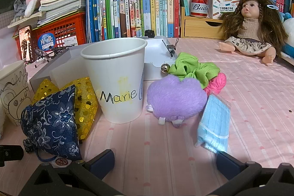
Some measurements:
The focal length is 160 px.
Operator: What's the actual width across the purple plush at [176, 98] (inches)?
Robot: 2.8 inches
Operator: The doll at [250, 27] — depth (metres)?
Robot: 0.398 metres
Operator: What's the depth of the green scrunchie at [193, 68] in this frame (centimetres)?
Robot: 22.5 centimetres
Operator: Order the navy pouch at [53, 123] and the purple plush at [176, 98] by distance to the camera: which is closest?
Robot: the navy pouch
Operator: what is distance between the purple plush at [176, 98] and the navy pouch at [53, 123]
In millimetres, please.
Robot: 134 millimetres
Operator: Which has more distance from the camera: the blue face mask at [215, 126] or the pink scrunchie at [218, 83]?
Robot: the pink scrunchie
